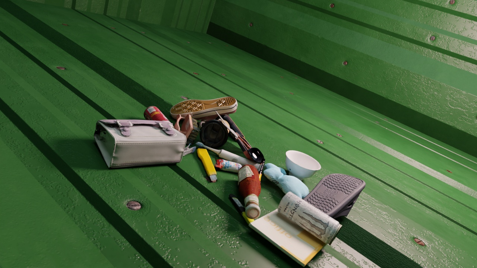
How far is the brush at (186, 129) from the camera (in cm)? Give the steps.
Edge pixels: (187, 114), (187, 144)
Physical size across the view ≈ 9.7 cm
Apparent size = 144 − 114 = 30 px
Focal length ≈ 340 px
Distance = focal length × physical size / apparent size = 340 × 9.7 / 30 = 109.9 cm
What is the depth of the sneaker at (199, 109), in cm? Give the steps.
Edge pixels: (169, 111), (237, 106)
Physical size across the view ≈ 24.4 cm
Apparent size = √((237 − 169)² + (111 − 106)²) = 68 px
Distance = focal length × physical size / apparent size = 340 × 24.4 / 68 = 122.0 cm
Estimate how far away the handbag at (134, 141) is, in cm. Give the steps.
Edge pixels: (94, 139), (186, 139)
Physical size across the view ≈ 24.1 cm
Apparent size = 186 − 94 = 92 px
Distance = focal length × physical size / apparent size = 340 × 24.1 / 92 = 89.1 cm
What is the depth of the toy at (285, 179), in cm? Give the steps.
Edge pixels: (264, 164), (308, 193)
Physical size across the view ≈ 15.2 cm
Apparent size = √((308 − 264)² + (193 − 164)²) = 53 px
Distance = focal length × physical size / apparent size = 340 × 15.2 / 53 = 97.5 cm
